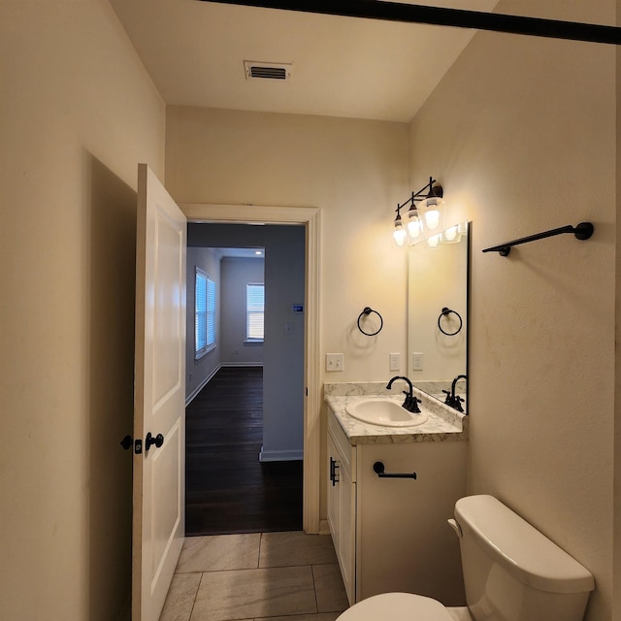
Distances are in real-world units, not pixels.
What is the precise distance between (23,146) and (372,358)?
1.89 m

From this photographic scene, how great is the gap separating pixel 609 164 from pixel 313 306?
1.51 meters

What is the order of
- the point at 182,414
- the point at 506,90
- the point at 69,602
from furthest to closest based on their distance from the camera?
the point at 182,414
the point at 506,90
the point at 69,602

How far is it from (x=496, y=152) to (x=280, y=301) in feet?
7.29

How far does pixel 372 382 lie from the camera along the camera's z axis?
2.20m

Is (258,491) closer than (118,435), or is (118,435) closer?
(118,435)

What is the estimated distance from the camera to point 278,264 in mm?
3297

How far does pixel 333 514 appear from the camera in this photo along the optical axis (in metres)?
1.94

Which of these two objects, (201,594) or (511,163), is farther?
(201,594)

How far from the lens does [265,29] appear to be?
1.49 m

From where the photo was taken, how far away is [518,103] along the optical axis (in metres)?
1.25

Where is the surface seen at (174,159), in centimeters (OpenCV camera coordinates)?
(-83, -92, 208)

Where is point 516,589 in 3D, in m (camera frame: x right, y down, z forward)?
(0.57, 0.77, 0.95)

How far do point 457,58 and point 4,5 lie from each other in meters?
1.73

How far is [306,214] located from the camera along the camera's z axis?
2.13 meters

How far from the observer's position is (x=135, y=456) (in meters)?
1.31

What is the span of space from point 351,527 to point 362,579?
0.23 m

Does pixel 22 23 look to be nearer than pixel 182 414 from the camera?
Yes

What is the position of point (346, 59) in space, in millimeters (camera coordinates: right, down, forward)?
(177, -1220, 1665)

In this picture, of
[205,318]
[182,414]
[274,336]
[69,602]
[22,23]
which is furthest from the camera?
[205,318]

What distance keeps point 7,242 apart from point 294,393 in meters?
2.65

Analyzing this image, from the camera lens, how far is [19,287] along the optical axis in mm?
896

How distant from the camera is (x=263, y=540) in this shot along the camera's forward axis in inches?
82.4
